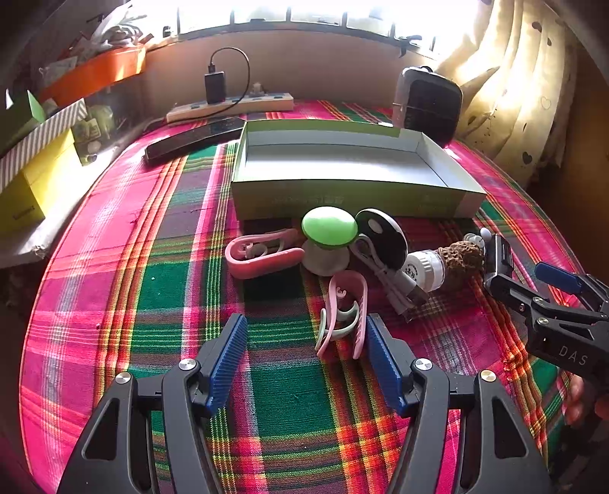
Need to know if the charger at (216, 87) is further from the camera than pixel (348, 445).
yes
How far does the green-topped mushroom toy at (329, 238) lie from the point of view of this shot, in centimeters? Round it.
about 13 cm
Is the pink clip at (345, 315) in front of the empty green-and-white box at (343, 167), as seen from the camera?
yes
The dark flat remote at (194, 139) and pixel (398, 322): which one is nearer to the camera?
pixel (398, 322)
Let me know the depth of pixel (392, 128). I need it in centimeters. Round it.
about 26 cm
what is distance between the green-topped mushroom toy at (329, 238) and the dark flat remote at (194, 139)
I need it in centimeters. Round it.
about 26 cm
